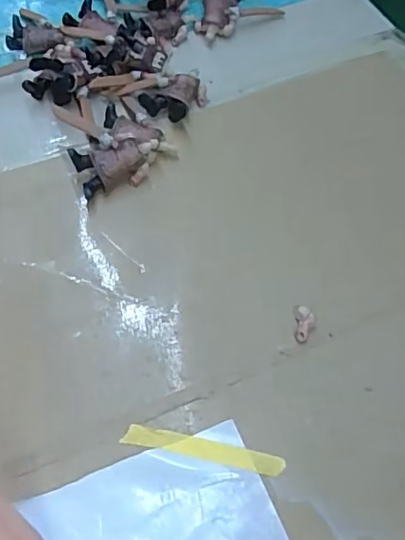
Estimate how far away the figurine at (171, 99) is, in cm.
42.1
